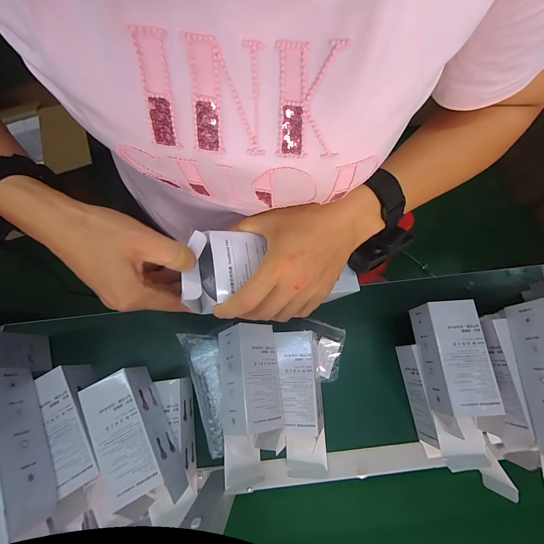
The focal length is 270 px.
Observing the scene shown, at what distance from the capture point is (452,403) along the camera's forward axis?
384 millimetres

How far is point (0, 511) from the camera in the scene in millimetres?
286

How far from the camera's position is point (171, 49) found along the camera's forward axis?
133mm

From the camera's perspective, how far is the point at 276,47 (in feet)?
0.476

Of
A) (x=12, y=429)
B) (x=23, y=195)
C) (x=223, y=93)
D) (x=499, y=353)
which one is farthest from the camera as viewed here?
(x=499, y=353)

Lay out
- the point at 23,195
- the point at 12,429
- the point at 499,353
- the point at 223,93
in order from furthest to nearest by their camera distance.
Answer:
the point at 499,353
the point at 12,429
the point at 23,195
the point at 223,93

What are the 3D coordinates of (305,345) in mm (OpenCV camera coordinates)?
(58, 126, 470)

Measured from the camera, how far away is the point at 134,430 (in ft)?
1.223

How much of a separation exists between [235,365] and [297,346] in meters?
0.113

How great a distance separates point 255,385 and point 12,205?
1.159ft

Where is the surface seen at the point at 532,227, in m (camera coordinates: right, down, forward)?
(1.135, -0.193, 1.192)

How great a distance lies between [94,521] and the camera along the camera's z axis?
39.2 centimetres

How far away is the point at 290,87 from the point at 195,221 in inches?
7.24

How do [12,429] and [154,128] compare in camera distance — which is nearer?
[154,128]

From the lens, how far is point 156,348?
0.556 m

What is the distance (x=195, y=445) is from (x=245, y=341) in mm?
223

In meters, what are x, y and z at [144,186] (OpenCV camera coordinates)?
(-0.137, -0.092, 0.292)

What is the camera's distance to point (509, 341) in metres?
0.406

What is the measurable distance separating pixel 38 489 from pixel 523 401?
636 millimetres

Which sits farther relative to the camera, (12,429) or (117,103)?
(12,429)

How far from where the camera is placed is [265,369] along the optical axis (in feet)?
1.458

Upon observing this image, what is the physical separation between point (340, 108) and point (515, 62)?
0.155m

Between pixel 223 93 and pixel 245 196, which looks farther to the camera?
pixel 245 196
